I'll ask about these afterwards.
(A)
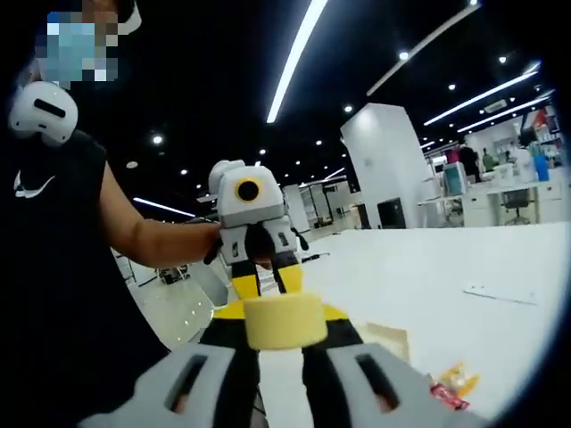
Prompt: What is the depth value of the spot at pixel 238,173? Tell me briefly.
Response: Looks like 0.20 m.

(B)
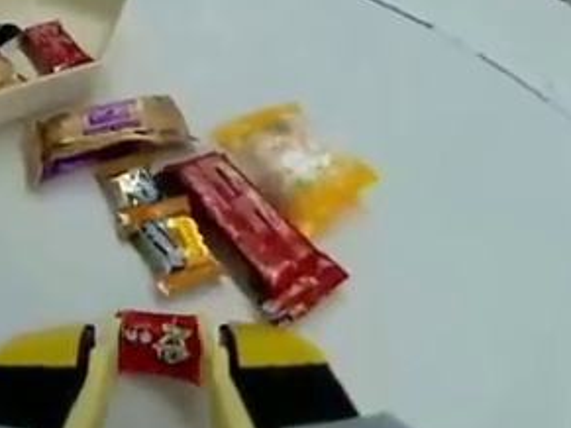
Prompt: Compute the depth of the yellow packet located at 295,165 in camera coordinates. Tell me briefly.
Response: Around 0.19 m.

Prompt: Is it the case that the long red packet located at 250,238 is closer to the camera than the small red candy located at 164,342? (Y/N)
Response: N.

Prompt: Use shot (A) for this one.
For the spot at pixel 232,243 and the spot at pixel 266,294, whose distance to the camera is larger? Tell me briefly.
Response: I'd go with the spot at pixel 266,294.

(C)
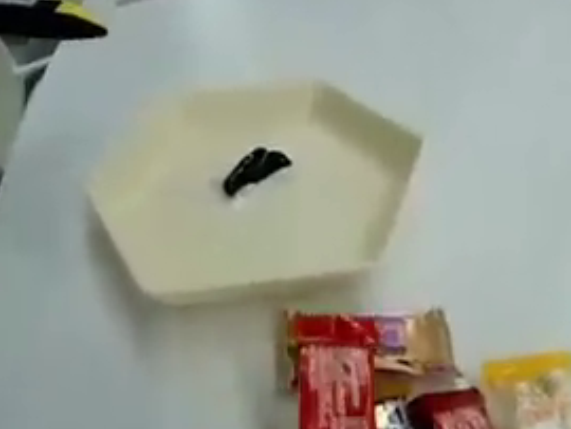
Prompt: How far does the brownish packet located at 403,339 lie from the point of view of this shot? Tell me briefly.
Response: Around 0.19 m.

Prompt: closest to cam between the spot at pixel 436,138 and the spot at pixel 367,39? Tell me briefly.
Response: The spot at pixel 436,138, I think.

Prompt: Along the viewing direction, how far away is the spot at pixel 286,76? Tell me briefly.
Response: Depth: 0.43 m.

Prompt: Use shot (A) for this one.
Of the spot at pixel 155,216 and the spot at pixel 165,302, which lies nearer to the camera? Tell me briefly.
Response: The spot at pixel 165,302, it seems.

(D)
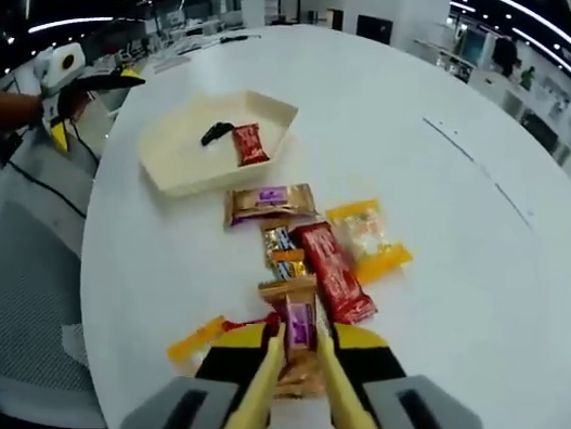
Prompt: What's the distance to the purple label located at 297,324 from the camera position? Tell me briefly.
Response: Approximately 0.13 m.

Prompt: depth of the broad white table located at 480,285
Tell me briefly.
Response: Roughly 0.16 m from the viewpoint.

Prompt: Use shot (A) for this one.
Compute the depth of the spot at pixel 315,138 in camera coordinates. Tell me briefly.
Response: Roughly 3.89 m.

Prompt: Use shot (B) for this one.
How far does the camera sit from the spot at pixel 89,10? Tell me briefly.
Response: Estimated at 0.27 m.

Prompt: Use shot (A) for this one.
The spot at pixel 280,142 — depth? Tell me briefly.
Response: I'd estimate 3.79 m.

